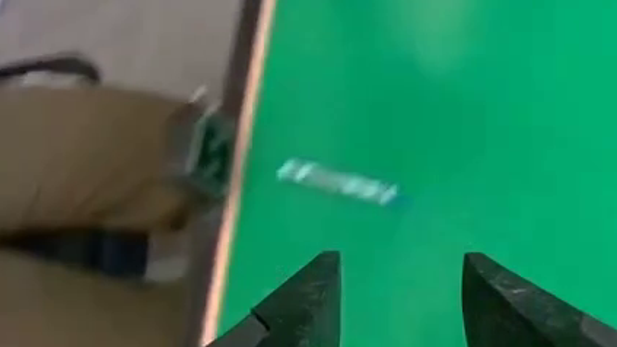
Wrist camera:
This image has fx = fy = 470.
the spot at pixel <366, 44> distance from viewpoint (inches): 13.7
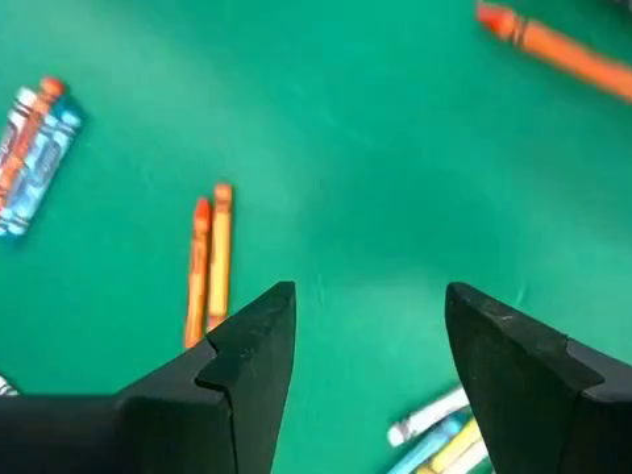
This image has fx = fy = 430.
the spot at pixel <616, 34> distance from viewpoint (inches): 7.0
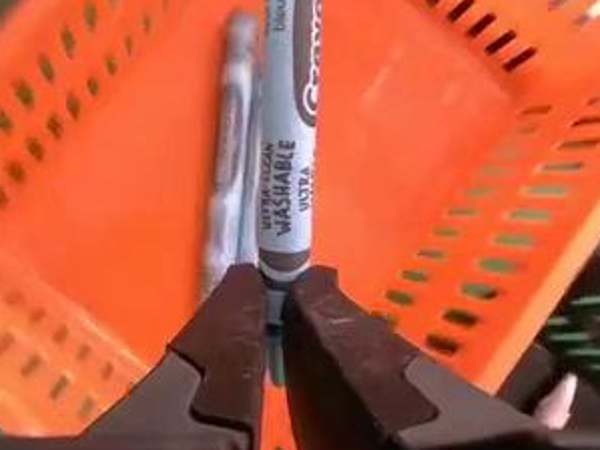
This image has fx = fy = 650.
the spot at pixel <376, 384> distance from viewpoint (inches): 2.8
